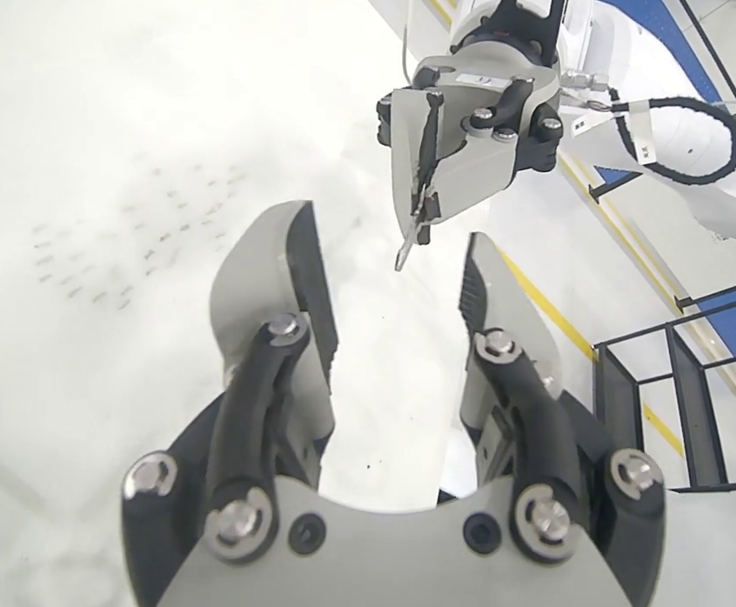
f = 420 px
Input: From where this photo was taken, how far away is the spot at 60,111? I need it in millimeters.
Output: The spot at 60,111 sits about 242 mm away.
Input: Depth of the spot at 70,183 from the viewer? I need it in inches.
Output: I'd say 9.3 in.
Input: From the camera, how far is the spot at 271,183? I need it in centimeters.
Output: 33.1 cm or so.
